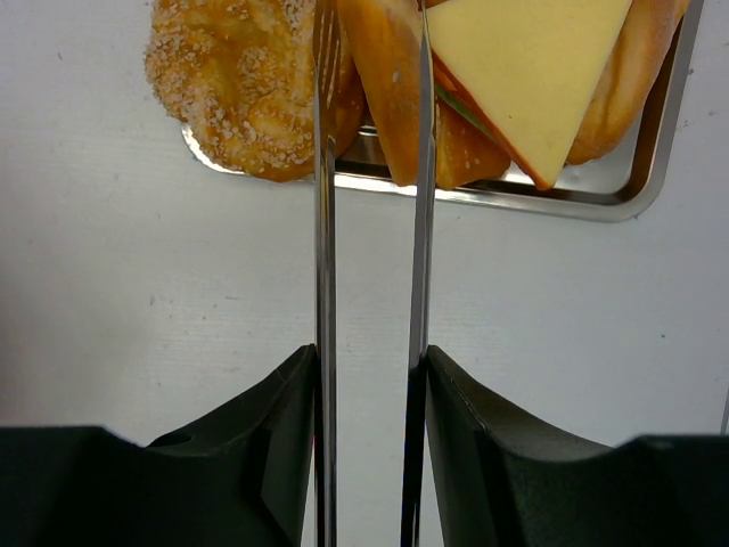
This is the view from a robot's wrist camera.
If the arm must approach the yellow-orange bread @ x=229, y=63 from the side without crossing over the orange fake bread @ x=381, y=27 in the image, should it come from the right or left?

Left

Which of the image's two halves, right or left, should you print if you want the part of the tray @ x=611, y=188 out of the print?

Left

If a robot correctly reported which side of the yellow-orange bread @ x=229, y=63 the orange fake bread @ x=381, y=27 is on, what did it report, left or right?

Right

If you kept only the pixel columns with index above width / 2, would the part of the tray @ x=611, y=188 still be visible?

Yes

